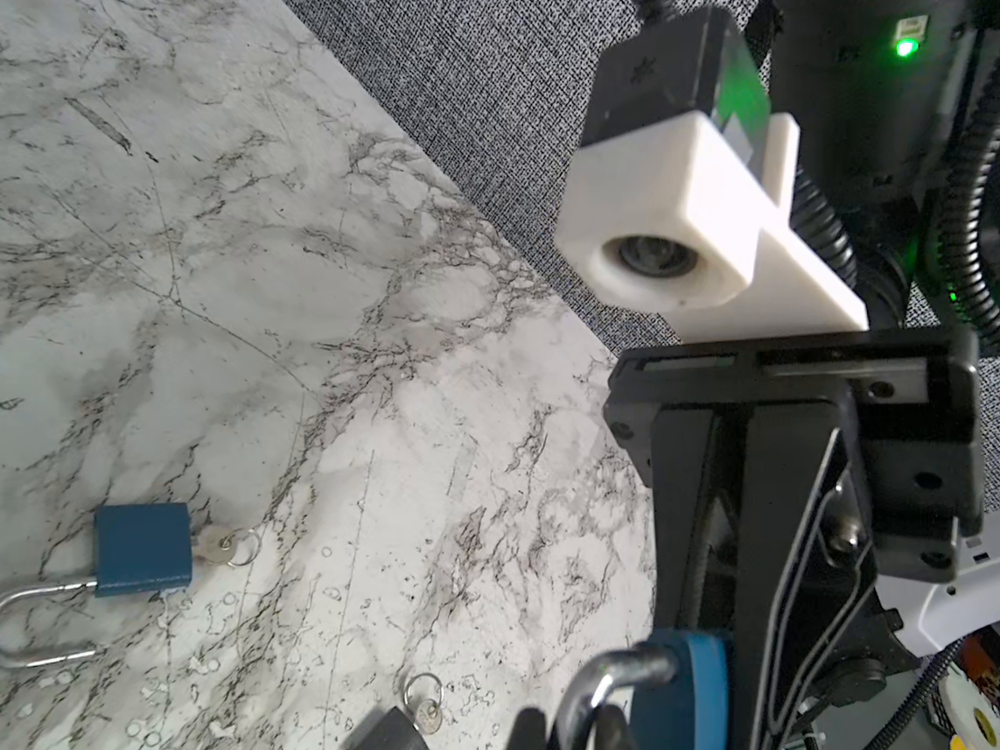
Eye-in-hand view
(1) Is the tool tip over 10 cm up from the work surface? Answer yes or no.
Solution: Yes.
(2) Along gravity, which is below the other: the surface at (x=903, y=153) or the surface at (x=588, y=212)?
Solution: The surface at (x=588, y=212) is lower.
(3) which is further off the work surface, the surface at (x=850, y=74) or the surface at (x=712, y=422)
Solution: It's the surface at (x=850, y=74).
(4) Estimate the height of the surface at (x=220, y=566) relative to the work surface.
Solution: It's 0.0 cm up.
